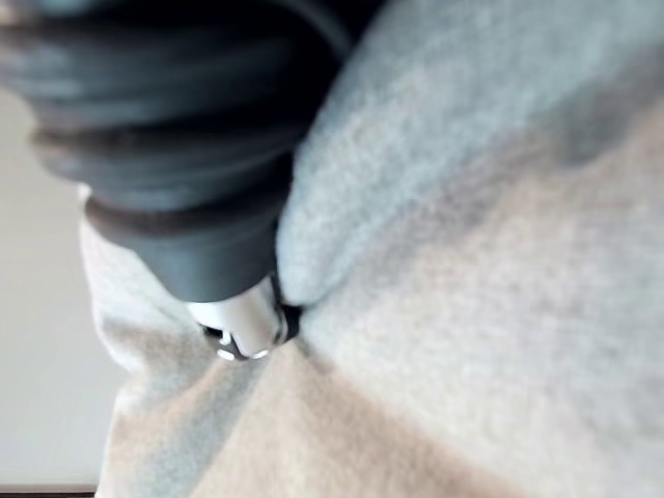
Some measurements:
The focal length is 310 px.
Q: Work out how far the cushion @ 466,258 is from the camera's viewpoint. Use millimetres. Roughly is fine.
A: The camera is 64 millimetres from the cushion @ 466,258.
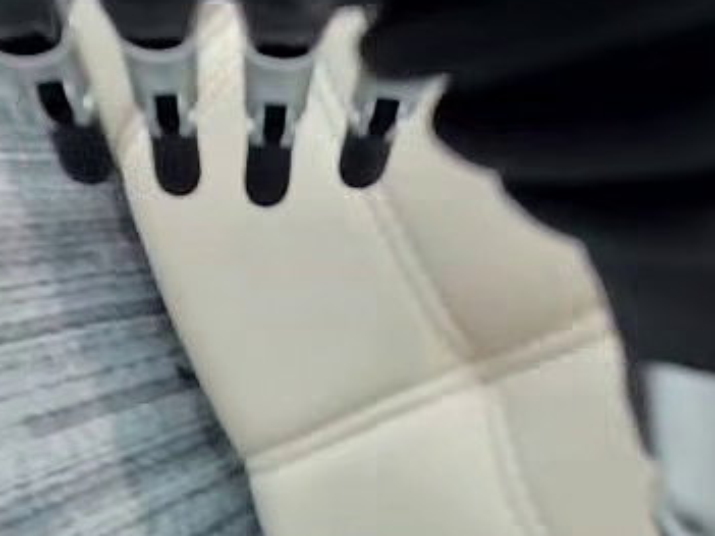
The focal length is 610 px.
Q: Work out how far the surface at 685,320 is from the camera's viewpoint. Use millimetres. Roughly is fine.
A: The camera is 76 millimetres from the surface at 685,320.
